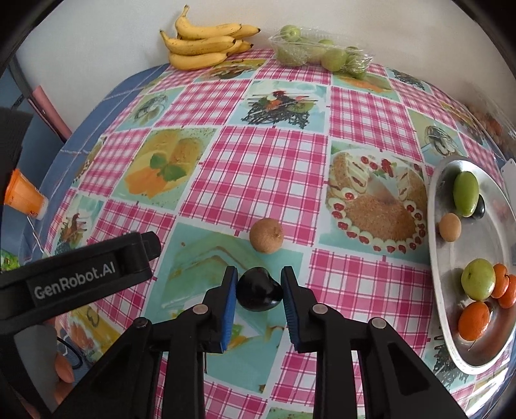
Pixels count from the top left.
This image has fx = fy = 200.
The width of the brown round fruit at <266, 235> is 2.4 cm.
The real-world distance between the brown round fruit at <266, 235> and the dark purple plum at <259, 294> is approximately 4.2 cm.
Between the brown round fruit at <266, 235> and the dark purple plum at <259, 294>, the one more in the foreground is the dark purple plum.
